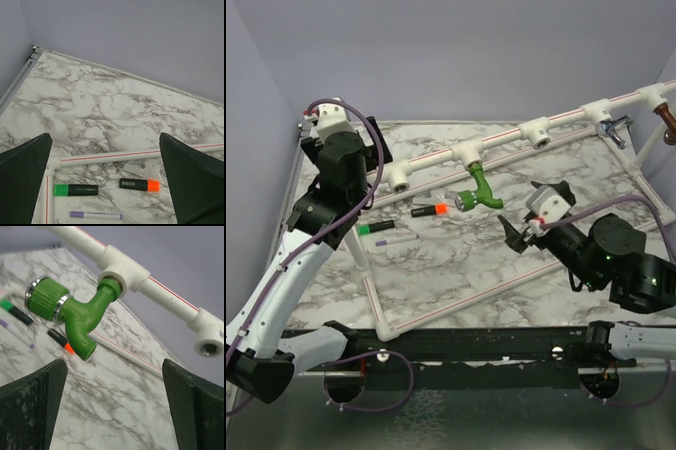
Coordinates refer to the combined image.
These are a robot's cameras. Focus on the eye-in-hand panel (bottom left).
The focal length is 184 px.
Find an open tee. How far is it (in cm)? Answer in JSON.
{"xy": [210, 345], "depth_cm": 24.5}
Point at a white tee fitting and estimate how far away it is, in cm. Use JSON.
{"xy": [123, 272], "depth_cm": 21.1}
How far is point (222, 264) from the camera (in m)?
0.557
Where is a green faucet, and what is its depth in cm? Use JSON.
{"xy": [75, 313], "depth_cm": 16.7}
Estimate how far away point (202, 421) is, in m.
0.075
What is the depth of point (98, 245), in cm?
22.4
